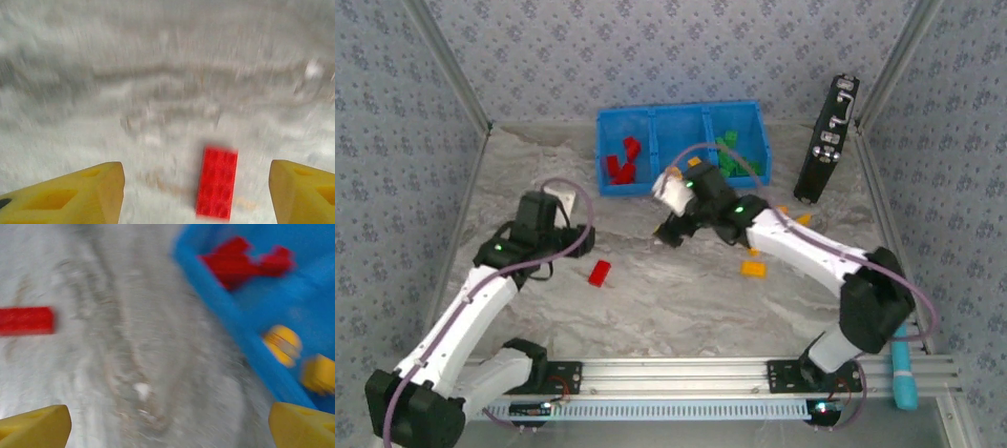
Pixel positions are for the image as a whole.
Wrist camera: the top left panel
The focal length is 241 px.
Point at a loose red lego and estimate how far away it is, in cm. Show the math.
Position in the image: (217, 183)
Endpoints: (211, 218), (221, 147)
Size in the image = √((221 − 211)² + (218 − 147)²) = 72 px
Actual size ≈ 6.4 cm
Depth = focal length × actual size / size in the image = 241 × 6.4 / 72 = 21.4 cm
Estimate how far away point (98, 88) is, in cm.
25.7
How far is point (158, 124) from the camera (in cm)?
25.3
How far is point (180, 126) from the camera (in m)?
0.25
